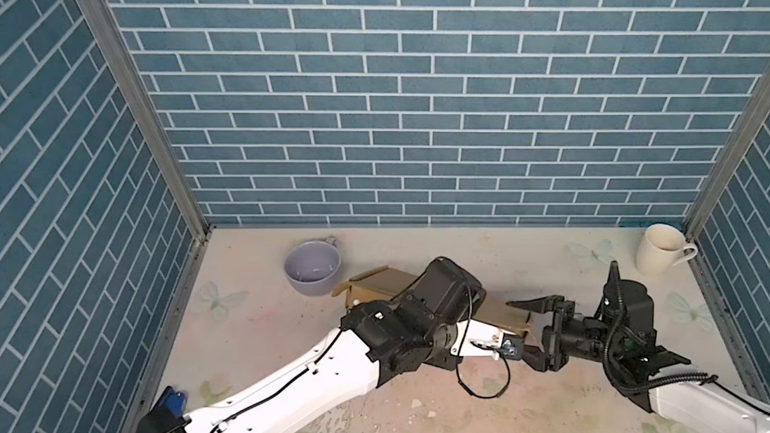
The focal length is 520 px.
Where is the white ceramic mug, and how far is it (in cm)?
(661, 247), 109.2 cm
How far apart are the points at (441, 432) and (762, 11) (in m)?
0.93
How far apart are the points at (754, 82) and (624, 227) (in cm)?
40.5
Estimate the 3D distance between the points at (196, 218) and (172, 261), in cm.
12.3
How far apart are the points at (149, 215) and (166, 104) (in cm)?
22.7
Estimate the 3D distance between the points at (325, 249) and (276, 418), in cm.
67.6
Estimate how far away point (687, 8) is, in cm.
89.3
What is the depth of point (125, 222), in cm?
98.0
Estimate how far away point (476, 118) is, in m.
1.05
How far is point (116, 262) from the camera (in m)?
0.95
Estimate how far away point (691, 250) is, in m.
1.09
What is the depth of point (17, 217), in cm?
71.5
